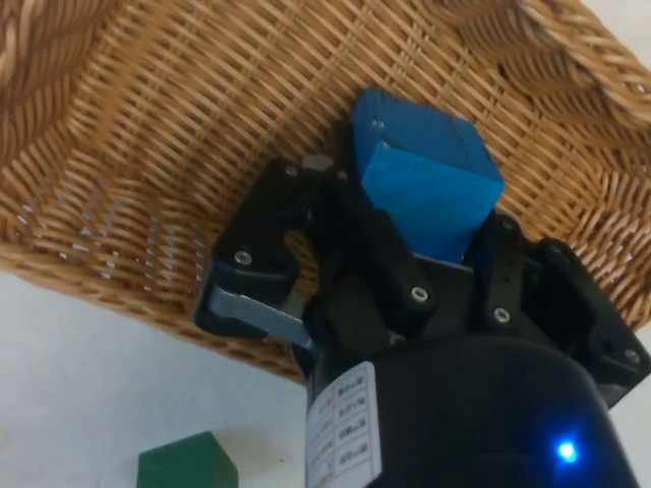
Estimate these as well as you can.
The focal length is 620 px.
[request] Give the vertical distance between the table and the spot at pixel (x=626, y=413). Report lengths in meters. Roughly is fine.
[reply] 0.00
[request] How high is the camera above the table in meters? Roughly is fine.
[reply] 0.25
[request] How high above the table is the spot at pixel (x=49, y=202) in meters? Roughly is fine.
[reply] 0.04
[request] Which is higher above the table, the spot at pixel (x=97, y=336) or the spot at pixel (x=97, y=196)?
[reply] spot at pixel (x=97, y=196)
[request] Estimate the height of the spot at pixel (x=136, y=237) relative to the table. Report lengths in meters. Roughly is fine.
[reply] 0.04
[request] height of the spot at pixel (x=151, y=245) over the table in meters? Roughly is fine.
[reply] 0.04
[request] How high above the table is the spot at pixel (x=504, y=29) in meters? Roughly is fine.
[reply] 0.04
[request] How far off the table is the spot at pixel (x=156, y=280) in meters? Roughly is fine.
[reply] 0.05
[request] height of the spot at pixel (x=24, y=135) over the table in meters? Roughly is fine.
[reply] 0.04
